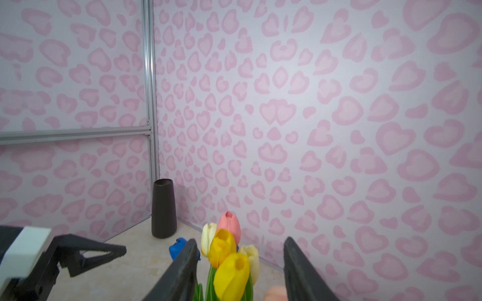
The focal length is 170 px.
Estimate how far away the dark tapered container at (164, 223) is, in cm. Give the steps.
True size ~ 8.7 cm
Edges: (152, 208), (175, 208)
Apparent size = 175 - 152 = 23 px
Distance from the camera = focal length * true size / apparent size = 170 * 8.7 / 23 = 64.3 cm
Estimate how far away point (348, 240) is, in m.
0.489
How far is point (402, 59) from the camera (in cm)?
38.6
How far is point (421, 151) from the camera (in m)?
0.390
